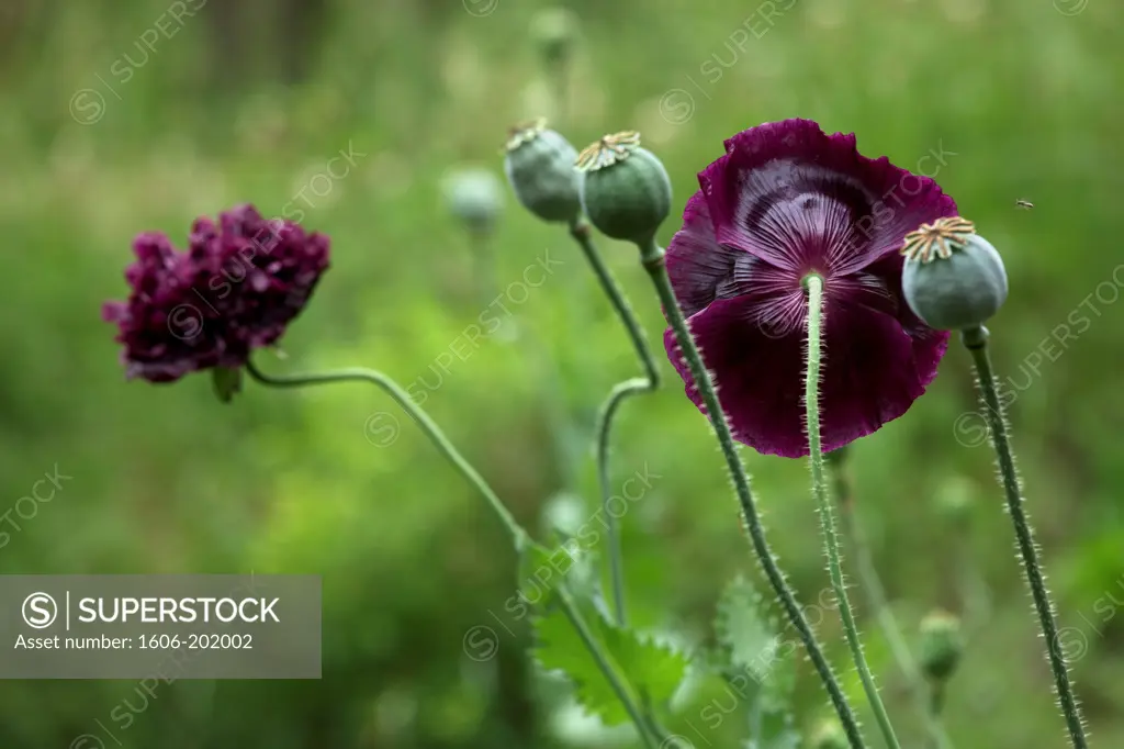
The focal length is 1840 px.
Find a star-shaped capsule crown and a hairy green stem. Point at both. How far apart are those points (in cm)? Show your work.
Star-shaped capsule crown: pixel (937, 238), depth ≈ 50.3 cm
Hairy green stem: pixel (1025, 530), depth ≈ 50.1 cm
Difference across the image ≈ 8.3 cm
Depth difference = 50.3 - 50.1 = 0.2 cm
Straight-line distance = √(difference across the image² + depth difference²) = √(8.3² + 0.2²) = 8.3 cm
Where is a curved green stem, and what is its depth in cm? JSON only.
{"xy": [614, 405], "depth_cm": 66.2}
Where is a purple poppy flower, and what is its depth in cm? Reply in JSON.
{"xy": [767, 265], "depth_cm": 58.8}
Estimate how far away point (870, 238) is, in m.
0.579
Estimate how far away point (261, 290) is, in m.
0.718
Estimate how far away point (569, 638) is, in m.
0.668
